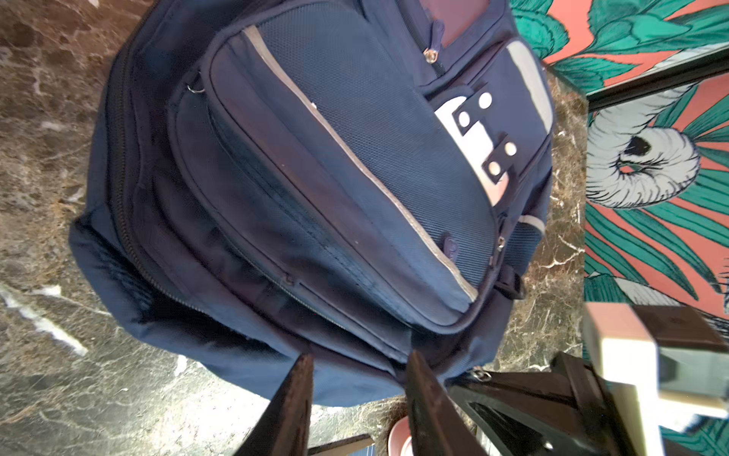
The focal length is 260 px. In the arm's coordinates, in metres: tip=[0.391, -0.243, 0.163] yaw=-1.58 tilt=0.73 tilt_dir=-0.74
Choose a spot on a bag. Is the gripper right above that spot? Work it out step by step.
Bag: pixel (320, 168)
Where the gripper would land: (298, 320)
Error right in the image ≈ 0.008 m
Error up in the image ≈ 0.082 m
Image right, in the arm's axes = (cos(yaw), sin(yaw)) = (cos(-1.58), sin(-1.58)) = (-0.009, -1.000)
Image up, in the arm's axes = (-sin(yaw), cos(yaw)) = (1.000, -0.009)
Move = error right × image right + error up × image up = 0.008 × (-0.009, -1.000) + 0.082 × (1.000, -0.009) = (0.082, -0.009) m
Target = tip + move = (0.391, -0.243) + (0.082, -0.009) = (0.473, -0.252) m
Length of the move = √(0.082² + (-0.009)²) = 0.082 m
Lined up (within 0.02 m)? 0.082 ≥ 0.02, so no
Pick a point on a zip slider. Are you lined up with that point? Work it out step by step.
Zip slider: pixel (431, 51)
Where the gripper would land: (298, 320)
Error right in the image ≈ 0.107 m
Error up in the image ≈ 0.186 m
Image right, in the arm's axes = (cos(yaw), sin(yaw)) = (cos(-1.58), sin(-1.58)) = (-0.009, -1.000)
Image up, in the arm's axes = (-sin(yaw), cos(yaw)) = (1.000, -0.009)
Move = error right × image right + error up × image up = 0.107 × (-0.009, -1.000) + 0.186 × (1.000, -0.009) = (0.185, -0.109) m
Target = tip + move = (0.391, -0.243) + (0.185, -0.109) = (0.576, -0.352) m
Length of the move = √(0.185² + (-0.109)²) = 0.215 m
Lined up (within 0.02 m)? 0.215 ≥ 0.02, so no
